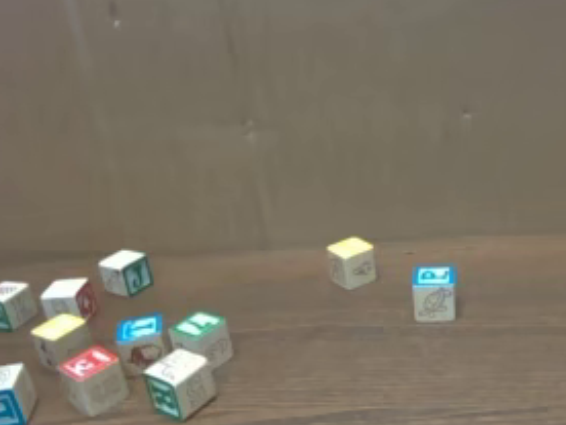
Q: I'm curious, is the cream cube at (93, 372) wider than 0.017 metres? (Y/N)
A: Y
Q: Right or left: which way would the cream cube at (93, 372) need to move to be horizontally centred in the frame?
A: Right
